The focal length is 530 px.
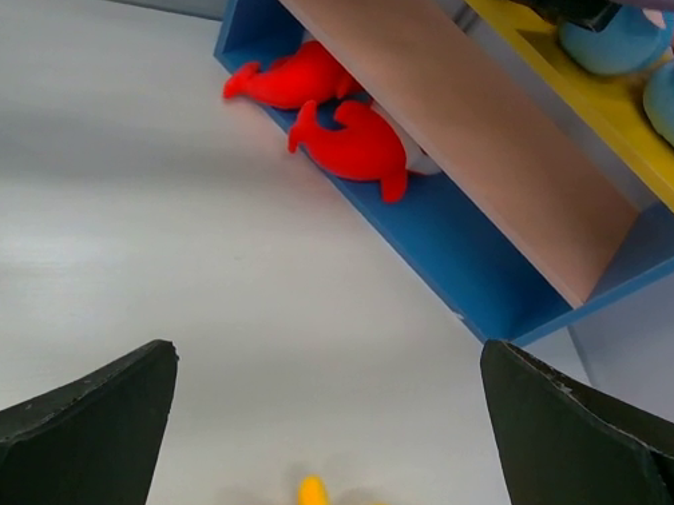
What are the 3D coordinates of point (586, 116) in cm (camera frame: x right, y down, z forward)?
(19.6, -10.6, 41.3)

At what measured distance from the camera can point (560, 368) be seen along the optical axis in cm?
64.6

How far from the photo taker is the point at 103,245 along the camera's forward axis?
484 mm

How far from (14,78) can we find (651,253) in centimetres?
64.0

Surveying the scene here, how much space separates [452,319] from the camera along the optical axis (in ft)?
2.000

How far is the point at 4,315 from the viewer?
0.421 meters

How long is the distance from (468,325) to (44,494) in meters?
0.570

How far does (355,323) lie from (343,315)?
0.61 inches

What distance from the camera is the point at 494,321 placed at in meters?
0.619

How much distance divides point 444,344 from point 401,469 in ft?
0.507

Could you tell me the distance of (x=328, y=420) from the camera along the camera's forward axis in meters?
0.487

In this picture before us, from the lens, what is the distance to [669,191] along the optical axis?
401 mm

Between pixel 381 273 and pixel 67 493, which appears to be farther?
pixel 381 273

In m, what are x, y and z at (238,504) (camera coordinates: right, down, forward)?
(-0.081, 0.208, 0.420)

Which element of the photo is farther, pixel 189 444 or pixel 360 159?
pixel 360 159

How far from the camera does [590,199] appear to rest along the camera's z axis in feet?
1.938

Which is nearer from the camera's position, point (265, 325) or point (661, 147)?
point (661, 147)

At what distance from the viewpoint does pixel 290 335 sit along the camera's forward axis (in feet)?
1.691

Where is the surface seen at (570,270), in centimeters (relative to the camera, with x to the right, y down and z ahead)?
(23.1, 1.8, 51.6)

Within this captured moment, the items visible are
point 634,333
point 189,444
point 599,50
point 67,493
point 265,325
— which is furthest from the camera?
point 634,333

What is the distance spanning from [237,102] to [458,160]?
281 millimetres

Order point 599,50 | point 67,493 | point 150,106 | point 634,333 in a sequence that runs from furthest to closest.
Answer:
point 634,333, point 150,106, point 599,50, point 67,493

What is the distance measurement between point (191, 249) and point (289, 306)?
0.368 feet
